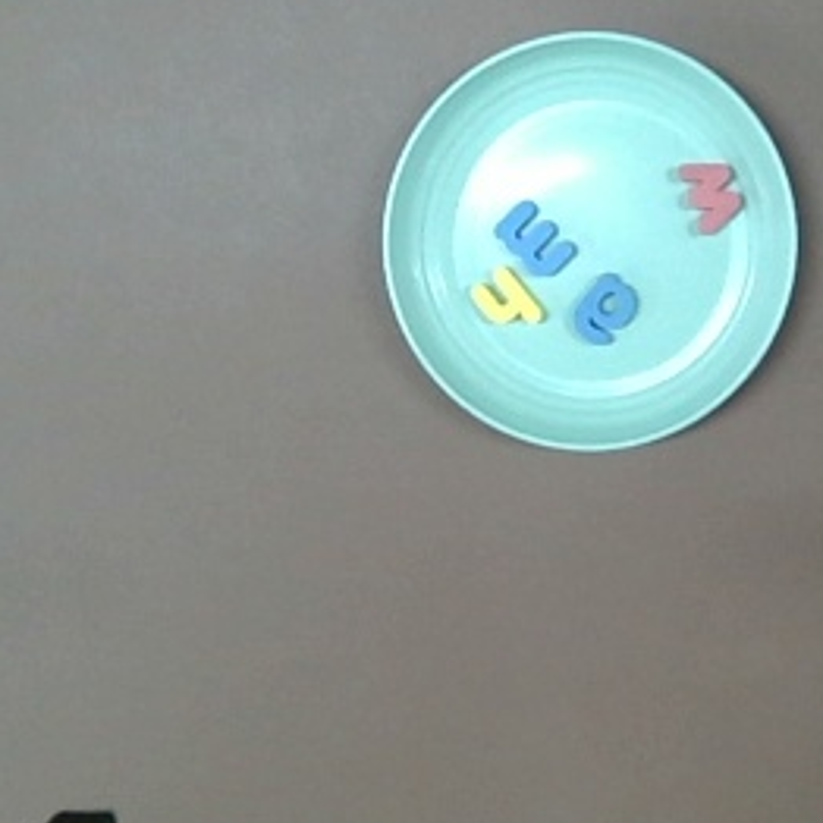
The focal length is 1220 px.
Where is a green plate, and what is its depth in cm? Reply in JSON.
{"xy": [595, 92], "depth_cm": 58.5}
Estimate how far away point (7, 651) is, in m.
0.687
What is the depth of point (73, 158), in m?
0.632
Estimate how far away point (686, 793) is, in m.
0.653
